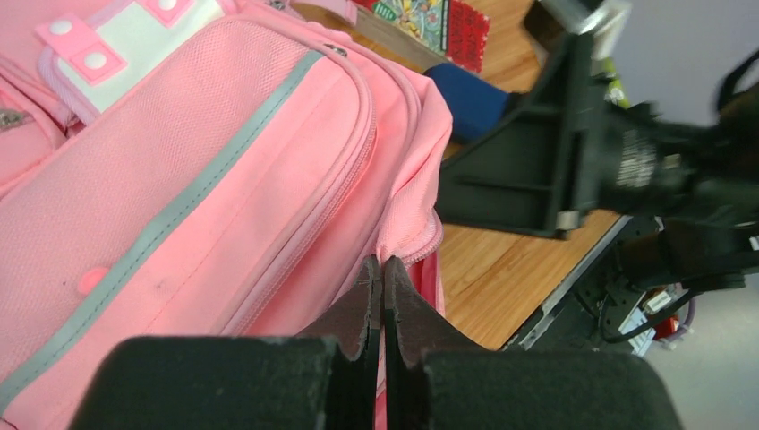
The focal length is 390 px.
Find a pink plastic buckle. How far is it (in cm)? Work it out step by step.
Position in the image: (70, 36)
Opposite edges: (66, 60), (95, 32)
Span in the image = √((95 − 66)² + (60 − 32)²) = 40 px
True span ≈ 2.4 cm
Depth = focal length × true span ÷ span in the image = 390 × 2.4 ÷ 40 = 23.4 cm
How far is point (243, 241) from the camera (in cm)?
18.9
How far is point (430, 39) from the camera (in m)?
0.47
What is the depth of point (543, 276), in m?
0.45
